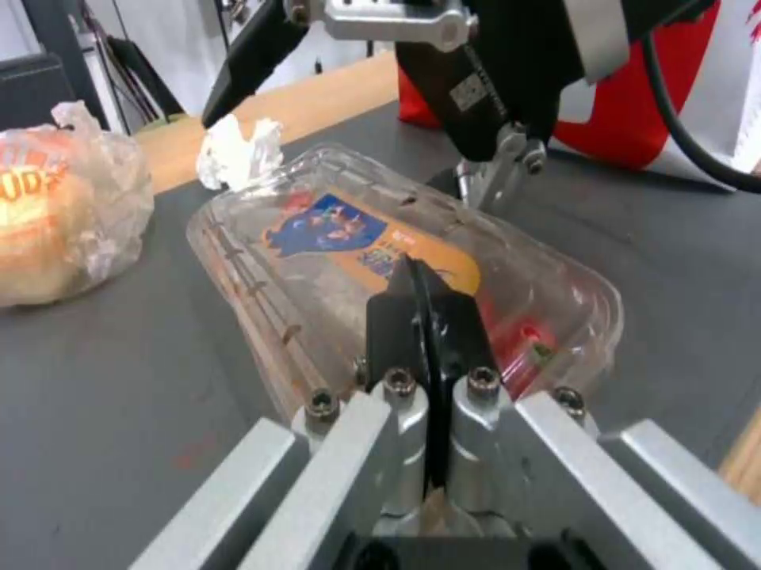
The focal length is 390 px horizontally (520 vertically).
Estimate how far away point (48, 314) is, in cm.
23.5
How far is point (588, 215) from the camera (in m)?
0.23
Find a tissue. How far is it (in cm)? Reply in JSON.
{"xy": [231, 161], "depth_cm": 31.0}
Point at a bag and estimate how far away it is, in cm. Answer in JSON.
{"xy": [75, 187], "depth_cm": 22.9}
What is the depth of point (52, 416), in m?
0.17
